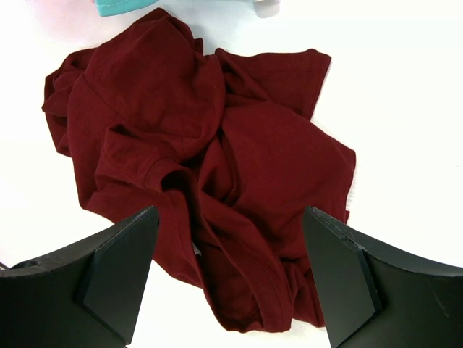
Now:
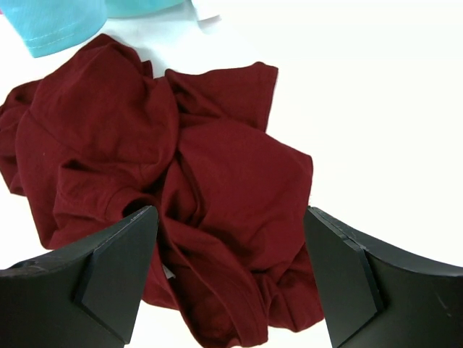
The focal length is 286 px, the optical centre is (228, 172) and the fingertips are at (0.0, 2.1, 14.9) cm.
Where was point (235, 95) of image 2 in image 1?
[283, 80]
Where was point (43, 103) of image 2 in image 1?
[97, 68]
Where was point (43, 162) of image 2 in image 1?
[91, 124]
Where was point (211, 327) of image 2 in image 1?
[232, 308]
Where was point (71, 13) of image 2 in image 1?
out of view
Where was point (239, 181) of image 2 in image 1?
[279, 166]
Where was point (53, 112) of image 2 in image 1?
[105, 78]
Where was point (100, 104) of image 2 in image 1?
[150, 75]
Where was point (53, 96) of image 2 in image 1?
[107, 63]
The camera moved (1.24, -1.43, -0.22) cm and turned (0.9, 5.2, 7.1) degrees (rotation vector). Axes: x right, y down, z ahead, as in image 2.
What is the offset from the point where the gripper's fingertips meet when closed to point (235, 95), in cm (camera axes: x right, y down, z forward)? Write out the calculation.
Match in image 1: (283, 80)
Lens distortion: small
Without the rotation = (283, 80) rotated by (-0.9, -5.2, -7.1) degrees = (245, 82)
Disparity in y = 82 − 95 = -13 px
Pixels from centre = 82 − 172 = -90 px
Depth = (focal length × move down − pixels from centre × move ahead) ÷ disparity = (286 × (-1.43) − (-90) × (-0.22)) ÷ (-13) = (-408.98 − 19.8) ÷ (-13) = -428.78 ÷ (-13) = 33.0 cm
Right of the camera = (x − centre x) × depth ÷ focal length = (235 − 228) × 33.0 ÷ 286 = 0.8 cm
Down from the camera = (y − centre y) × depth ÷ focal length = (95 − 172) × 33.0 ÷ 286 = -8.9 cm
Offset = (right, down, depth) − fingertips = (0.8, -8.9, 33.0) − (0.0, 2.1, 14.9) = (0.8, -11.0, 18.1) cm
Between the fingers? no
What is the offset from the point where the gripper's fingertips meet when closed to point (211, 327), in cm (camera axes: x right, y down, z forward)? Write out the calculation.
Match in image 1: (232, 308)
Lens distortion: small
Without the rotation = (232, 308) rotated by (-0.9, -5.2, -7.1) degrees = (223, 314)
Disparity in y = 314 − 327 = -13 px
Pixels from centre = 314 − 172 = 142 px
Depth = (focal length × move down − pixels from centre × move ahead) ÷ disparity = (286 × (-1.43) − 142 × (-0.22)) ÷ (-13) = (-408.98 − (-31.24)) ÷ (-13) = -377.74 ÷ (-13) = 29.1 cm
Right of the camera = (x − centre x) × depth ÷ focal length = (211 − 228) × 29.1 ÷ 286 = -1.7 cm
Down from the camera = (y − centre y) × depth ÷ focal length = (327 − 172) × 29.1 ÷ 286 = 15.8 cm
Offset = (right, down, depth) − fingertips = (-1.7, 15.8, 29.1) − (0.0, 2.1, 14.9) = (-1.7, 13.7, 14.2) cm
Between the fingers? no
